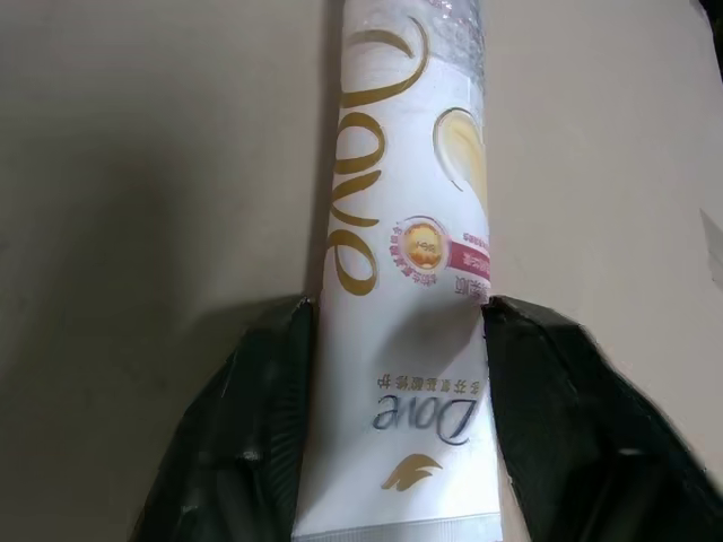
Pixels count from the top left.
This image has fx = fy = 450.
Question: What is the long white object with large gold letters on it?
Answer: It is a squeeze tube of a Dove product.

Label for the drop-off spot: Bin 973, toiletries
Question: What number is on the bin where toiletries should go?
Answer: 973

Question: Estimate the true distance between the surface at column 374, row 466 and the white tube at column 409, row 225. Use a full sentence.
Answer: The distance from the surface at column 374, row 466 to the white tube at column 409, row 225 is 5.1 centimetres.

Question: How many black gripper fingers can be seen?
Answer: Two

Question: Which is closer: the surface at column 374, row 466, the surface at column 288, row 167? Use a full sentence.
Answer: Of the surface at column 374, row 466 and the surface at column 288, row 167, nearest the camera position is the surface at column 374, row 466.

Question: Calculate the distance from the surface at column 321, row 442 to the surface at column 421, row 267. Use a full sentence.
Answer: The vector from the surface at column 321, row 442 to the surface at column 421, row 267 has a length of 4.2 centimetres.

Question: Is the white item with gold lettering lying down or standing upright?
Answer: It is lying down.

